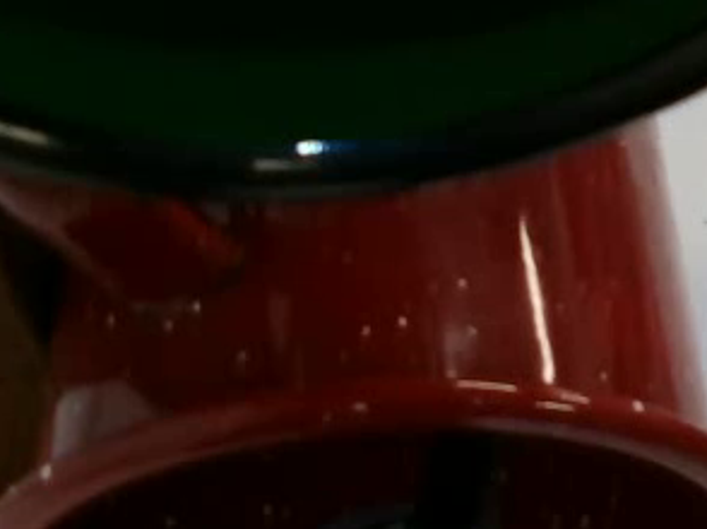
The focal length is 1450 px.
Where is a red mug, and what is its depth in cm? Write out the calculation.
Pixel: (268, 359)
Edge pixels: (47, 425), (697, 376)
Size in pixels = √((697 - 47)² + (425 - 376)²) = 652 px
Physical size ≈ 7.5 cm
Depth = focal length · physical size / size in pixels = 1450 · 7.5 / 652 = 16.7 cm
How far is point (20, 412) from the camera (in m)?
0.218
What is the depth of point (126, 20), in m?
0.099
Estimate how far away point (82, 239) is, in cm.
15.8
